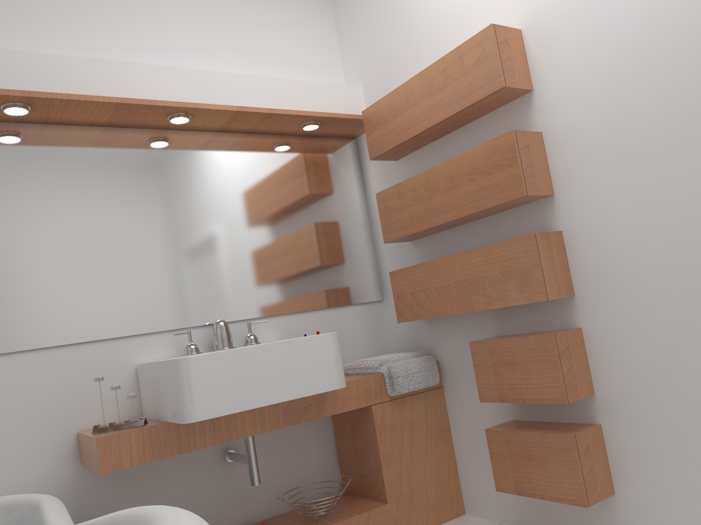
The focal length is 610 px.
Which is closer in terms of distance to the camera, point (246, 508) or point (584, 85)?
point (584, 85)

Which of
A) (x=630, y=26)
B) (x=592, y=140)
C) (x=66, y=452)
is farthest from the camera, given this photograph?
(x=66, y=452)

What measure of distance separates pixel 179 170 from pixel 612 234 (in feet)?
5.90

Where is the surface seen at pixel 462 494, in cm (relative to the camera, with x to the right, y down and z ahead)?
(52, 107, 280)

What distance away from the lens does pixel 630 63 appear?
198cm

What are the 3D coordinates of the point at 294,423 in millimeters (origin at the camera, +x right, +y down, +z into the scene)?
(-221, 639, 2407)

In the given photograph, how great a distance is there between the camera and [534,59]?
229 centimetres

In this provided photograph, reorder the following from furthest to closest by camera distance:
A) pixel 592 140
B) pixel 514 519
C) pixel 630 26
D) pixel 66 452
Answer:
pixel 514 519 → pixel 66 452 → pixel 592 140 → pixel 630 26

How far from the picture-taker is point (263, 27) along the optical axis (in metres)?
3.09

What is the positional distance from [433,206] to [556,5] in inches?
34.6

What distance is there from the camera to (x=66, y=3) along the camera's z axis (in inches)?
101

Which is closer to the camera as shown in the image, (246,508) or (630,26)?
(630,26)

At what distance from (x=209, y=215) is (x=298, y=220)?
46 cm

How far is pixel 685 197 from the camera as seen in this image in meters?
1.87

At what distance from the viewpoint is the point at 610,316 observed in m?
2.11

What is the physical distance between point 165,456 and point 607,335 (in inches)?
63.1

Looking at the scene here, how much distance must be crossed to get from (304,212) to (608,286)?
4.86ft

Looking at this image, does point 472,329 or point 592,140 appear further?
point 472,329

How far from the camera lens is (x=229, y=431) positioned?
2258 millimetres

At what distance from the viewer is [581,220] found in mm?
2175

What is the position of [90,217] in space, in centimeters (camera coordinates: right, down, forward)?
(-106, -18, 246)

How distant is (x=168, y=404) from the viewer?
2.13 metres

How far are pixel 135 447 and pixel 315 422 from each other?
3.22 ft
